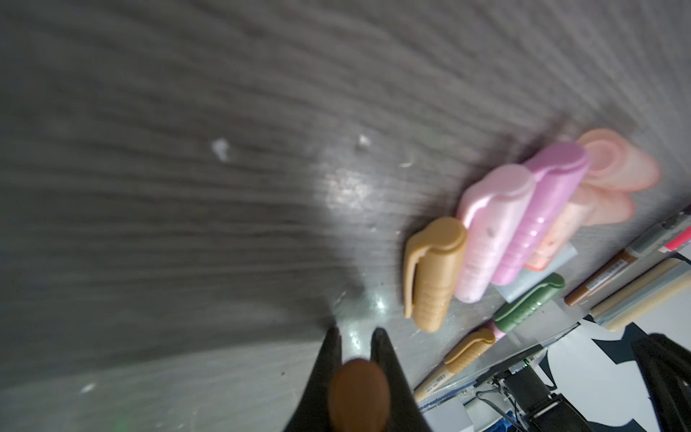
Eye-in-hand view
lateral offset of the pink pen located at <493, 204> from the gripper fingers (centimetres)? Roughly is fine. About 4 cm right, I think.
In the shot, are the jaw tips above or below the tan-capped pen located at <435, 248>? In the shot, the jaw tips are below the tan-capped pen located at <435, 248>.
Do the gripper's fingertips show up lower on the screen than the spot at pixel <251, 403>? No.
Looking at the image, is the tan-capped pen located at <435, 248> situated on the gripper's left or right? Looks like right.
